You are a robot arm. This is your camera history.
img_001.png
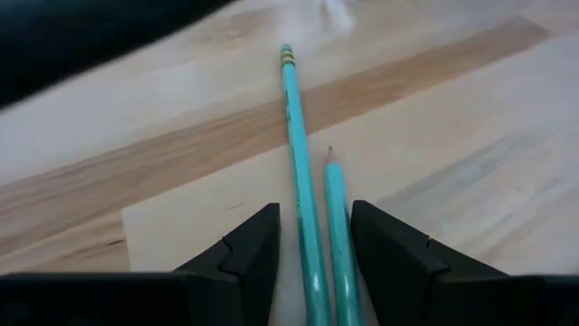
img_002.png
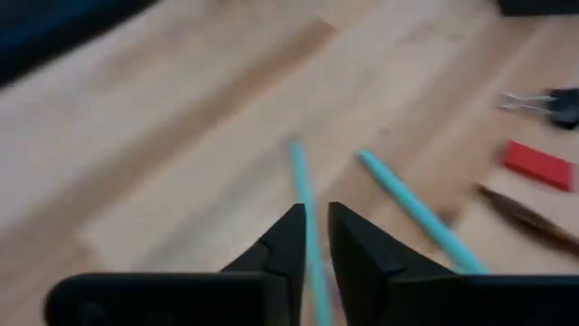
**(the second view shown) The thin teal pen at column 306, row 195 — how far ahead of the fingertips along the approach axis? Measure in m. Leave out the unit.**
0.097

